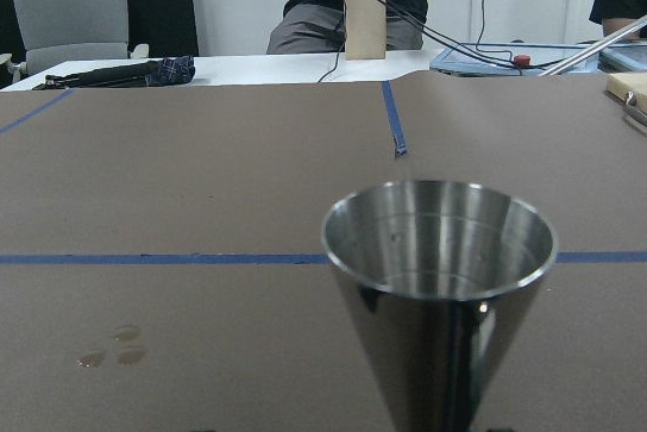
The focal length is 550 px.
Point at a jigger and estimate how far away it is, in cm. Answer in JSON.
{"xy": [441, 263], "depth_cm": 13.7}
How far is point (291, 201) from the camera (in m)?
0.392
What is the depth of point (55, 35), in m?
2.287
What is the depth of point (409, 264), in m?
0.138
